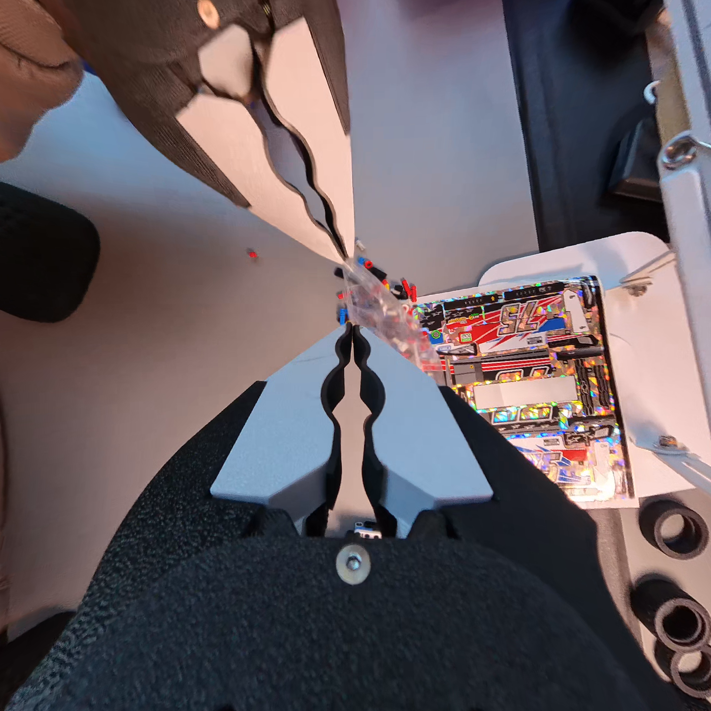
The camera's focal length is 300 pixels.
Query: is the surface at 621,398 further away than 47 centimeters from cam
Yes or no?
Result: No.
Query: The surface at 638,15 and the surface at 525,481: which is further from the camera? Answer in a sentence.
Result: Checking the surface at 638,15 against the surface at 525,481, the farther from the camera turns out to be the surface at 638,15.
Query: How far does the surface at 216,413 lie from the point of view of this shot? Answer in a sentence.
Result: Seen from the camera, the surface at 216,413 lies at a depth of 30.2 centimeters.
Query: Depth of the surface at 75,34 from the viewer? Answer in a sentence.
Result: Seen from the camera, the surface at 75,34 lies at a depth of 9.8 centimeters.
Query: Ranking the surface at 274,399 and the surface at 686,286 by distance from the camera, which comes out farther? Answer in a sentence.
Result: Ranking the surface at 274,399 and the surface at 686,286 by depth, the farther comes out as the surface at 686,286.
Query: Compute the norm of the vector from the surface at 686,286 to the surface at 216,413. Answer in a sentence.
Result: The distance of the surface at 686,286 from the surface at 216,413 is about 33.8 centimeters.
